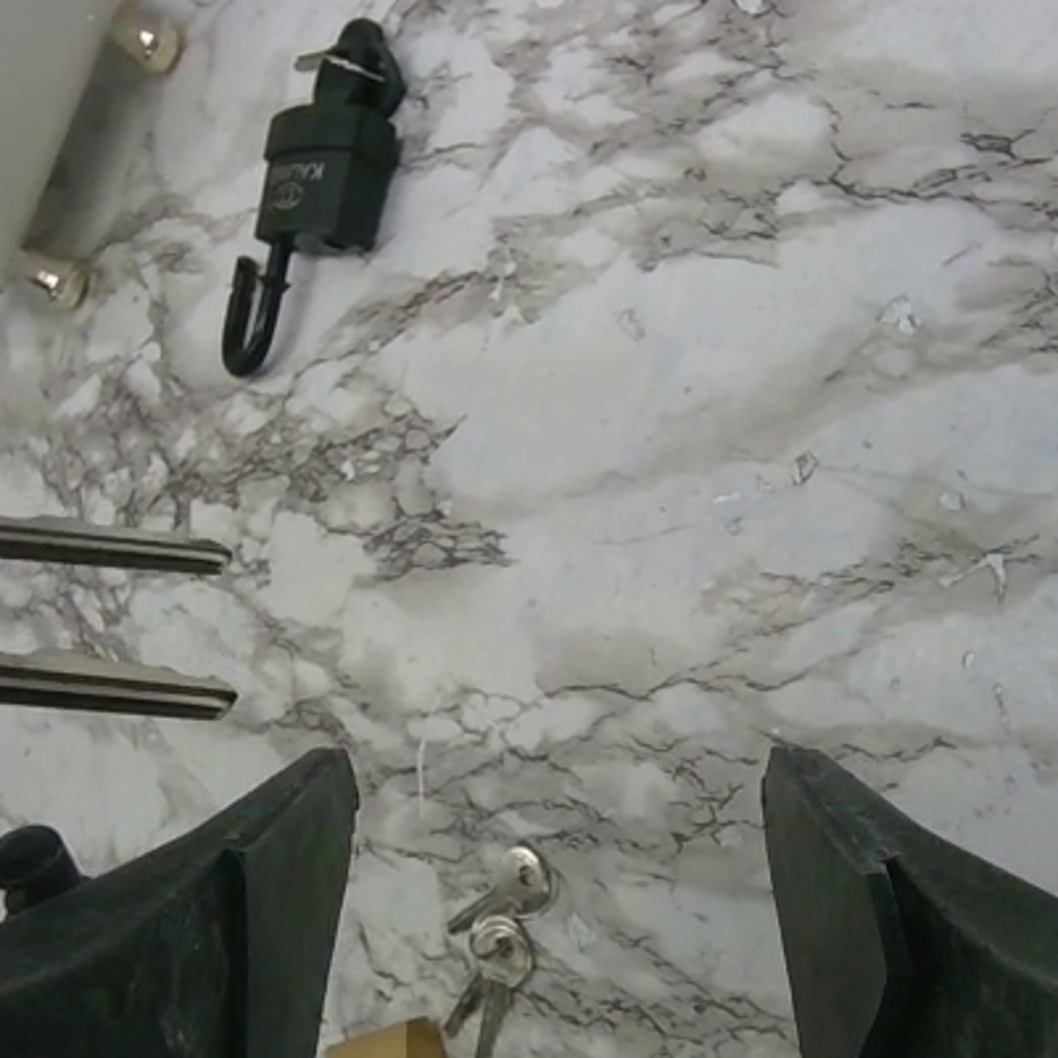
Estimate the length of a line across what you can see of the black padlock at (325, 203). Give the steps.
Actual span ~ 4.7 cm
Endpoints: (265, 189), (381, 216)
Apparent span = sqrt((381 - 265)**2 + (216 - 189)**2) = 119 px
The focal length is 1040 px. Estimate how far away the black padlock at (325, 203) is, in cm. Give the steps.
Depth = focal length * actual span / apparent span = 1040 * 4.7 / 119 = 41.1 cm
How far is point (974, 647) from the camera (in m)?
0.25
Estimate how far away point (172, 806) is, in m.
0.42
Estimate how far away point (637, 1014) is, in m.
0.28
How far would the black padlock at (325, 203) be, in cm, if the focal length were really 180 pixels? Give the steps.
Depth = focal length * actual span / apparent span = 180 * 4.7 / 119 = 7.1 cm
